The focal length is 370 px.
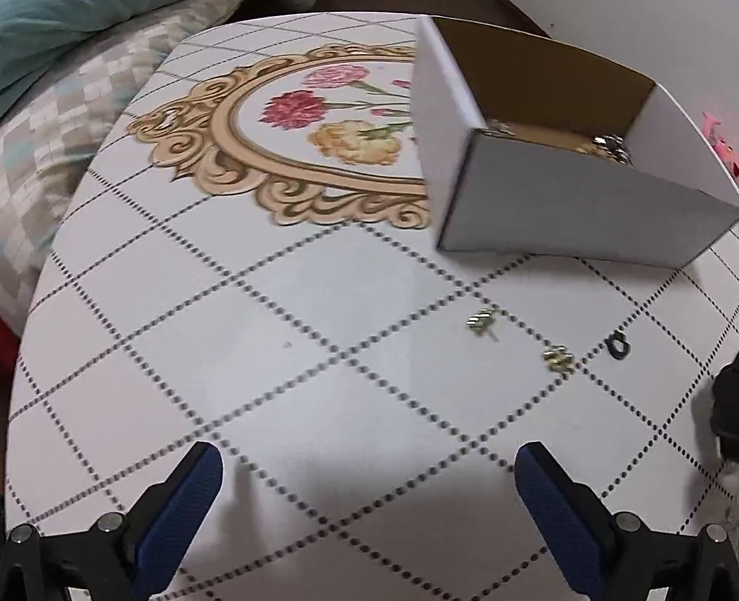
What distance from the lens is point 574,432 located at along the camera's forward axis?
131 millimetres

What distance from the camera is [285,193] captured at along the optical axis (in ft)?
0.590

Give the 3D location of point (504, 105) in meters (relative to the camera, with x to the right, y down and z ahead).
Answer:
(0.088, -0.131, 0.206)

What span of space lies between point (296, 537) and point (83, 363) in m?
0.130

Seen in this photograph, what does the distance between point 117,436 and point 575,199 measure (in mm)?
218

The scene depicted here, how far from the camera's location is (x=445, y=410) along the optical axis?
135 mm

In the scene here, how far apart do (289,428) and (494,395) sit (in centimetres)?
8.2

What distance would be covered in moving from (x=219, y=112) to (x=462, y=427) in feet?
0.801

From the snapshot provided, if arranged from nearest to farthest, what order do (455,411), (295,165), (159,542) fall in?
1. (159,542)
2. (455,411)
3. (295,165)

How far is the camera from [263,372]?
0.139m

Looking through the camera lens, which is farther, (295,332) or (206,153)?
(206,153)

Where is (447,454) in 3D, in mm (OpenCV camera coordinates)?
(30, 58, 127)

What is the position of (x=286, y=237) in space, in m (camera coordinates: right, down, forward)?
(-0.039, -0.030, 0.167)

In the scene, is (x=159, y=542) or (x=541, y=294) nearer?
(x=159, y=542)

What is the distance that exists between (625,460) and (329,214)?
18.4 centimetres

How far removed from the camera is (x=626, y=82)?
17.0 centimetres

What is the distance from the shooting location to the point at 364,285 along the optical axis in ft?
0.515

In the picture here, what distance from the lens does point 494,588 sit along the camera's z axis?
0.103 metres

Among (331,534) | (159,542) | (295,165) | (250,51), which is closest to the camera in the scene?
(159,542)

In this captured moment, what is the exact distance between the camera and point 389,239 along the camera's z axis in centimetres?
16.8

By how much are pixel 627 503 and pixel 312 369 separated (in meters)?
0.156

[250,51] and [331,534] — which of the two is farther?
[250,51]

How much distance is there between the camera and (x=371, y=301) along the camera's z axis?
154 millimetres
